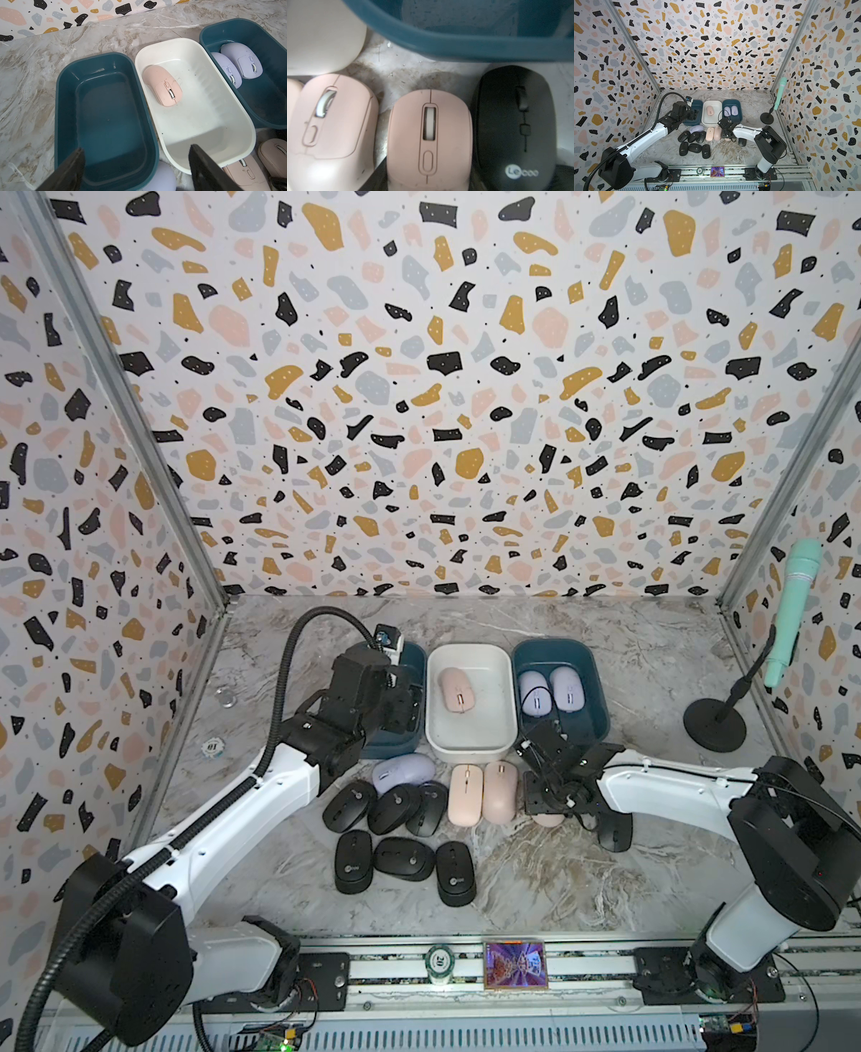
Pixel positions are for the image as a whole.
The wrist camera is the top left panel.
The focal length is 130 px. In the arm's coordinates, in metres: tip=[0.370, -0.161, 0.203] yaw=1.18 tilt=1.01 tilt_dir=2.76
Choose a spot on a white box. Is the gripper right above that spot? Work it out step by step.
White box: at (202, 119)
Spot straight below the gripper: (136, 158)
Offset right in the image ≈ 0.146 m
Offset up in the image ≈ 0.070 m
Image right, in the arm's axes = (cos(yaw), sin(yaw)) = (cos(1.18), sin(1.18)) = (0.381, 0.925)
Image up, in the arm's axes = (-sin(yaw), cos(yaw)) = (-0.925, 0.381)
Move = offset right × image right + offset up × image up = 0.146 × (0.381, 0.925) + 0.070 × (-0.925, 0.381) = (-0.009, 0.162) m
Target = tip + move = (0.370, -0.161) + (-0.009, 0.162) = (0.361, 0.001) m
Distance to move = √((-0.009)² + 0.162²) = 0.162 m
Lined up (within 0.02 m)? 0.162 ≥ 0.02, so no
